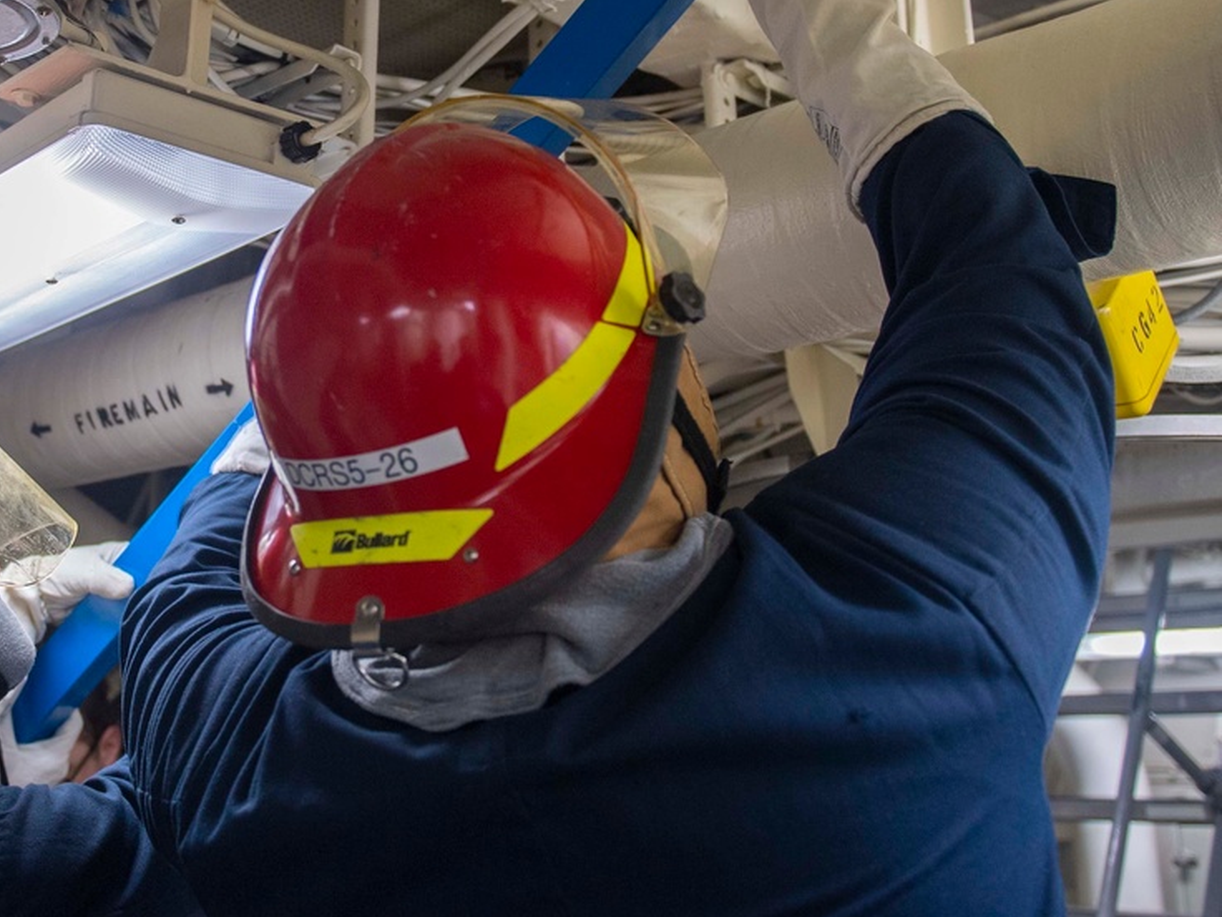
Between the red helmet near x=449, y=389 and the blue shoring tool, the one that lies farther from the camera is the blue shoring tool.
